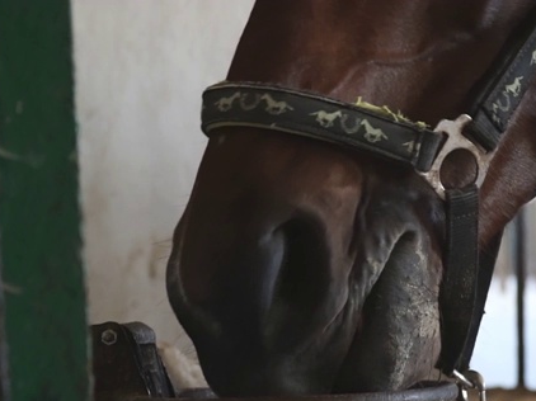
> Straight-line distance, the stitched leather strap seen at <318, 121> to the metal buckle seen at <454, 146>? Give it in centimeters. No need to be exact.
10
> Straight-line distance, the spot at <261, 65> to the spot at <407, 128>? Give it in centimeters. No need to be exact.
10
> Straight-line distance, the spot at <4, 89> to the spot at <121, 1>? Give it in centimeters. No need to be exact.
104
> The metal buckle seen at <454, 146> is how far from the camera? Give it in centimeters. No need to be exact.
110
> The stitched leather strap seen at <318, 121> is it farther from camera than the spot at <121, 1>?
Nope.
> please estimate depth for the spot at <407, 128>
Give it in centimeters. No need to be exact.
108
